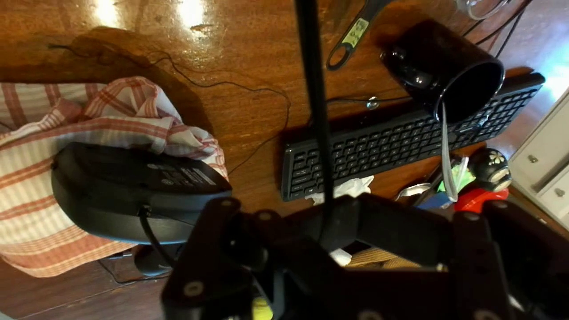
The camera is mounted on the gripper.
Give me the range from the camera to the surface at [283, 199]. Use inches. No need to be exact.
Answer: 20 in.
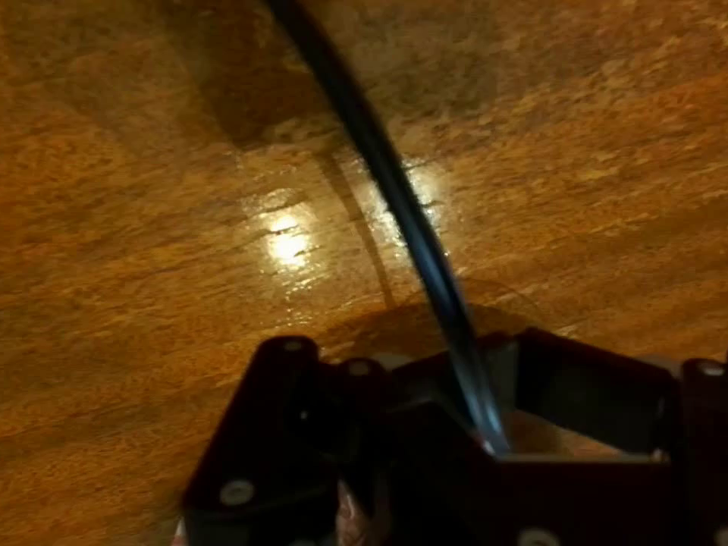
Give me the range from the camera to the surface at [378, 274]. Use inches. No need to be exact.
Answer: 9 in.
